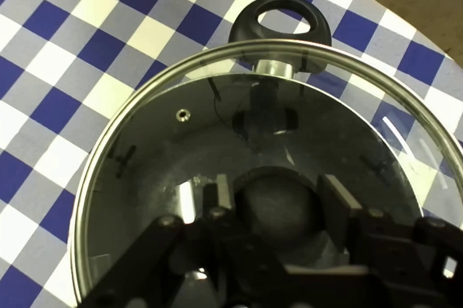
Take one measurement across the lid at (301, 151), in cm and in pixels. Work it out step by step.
True span ≈ 22.5 cm
Endpoints: (80, 180), (449, 133)
Span in the image = √((449 - 80)² + (180 - 133)²) = 372 px
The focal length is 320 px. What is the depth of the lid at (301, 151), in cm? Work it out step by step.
Distance from the camera = focal length × true span / span in the image = 320 × 22.5 / 372 = 19.4 cm
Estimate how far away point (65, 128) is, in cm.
35.1
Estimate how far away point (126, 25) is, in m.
0.382
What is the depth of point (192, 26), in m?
0.381
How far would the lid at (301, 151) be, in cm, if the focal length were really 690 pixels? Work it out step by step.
Distance from the camera = focal length × true span / span in the image = 690 × 22.5 / 372 = 41.7 cm
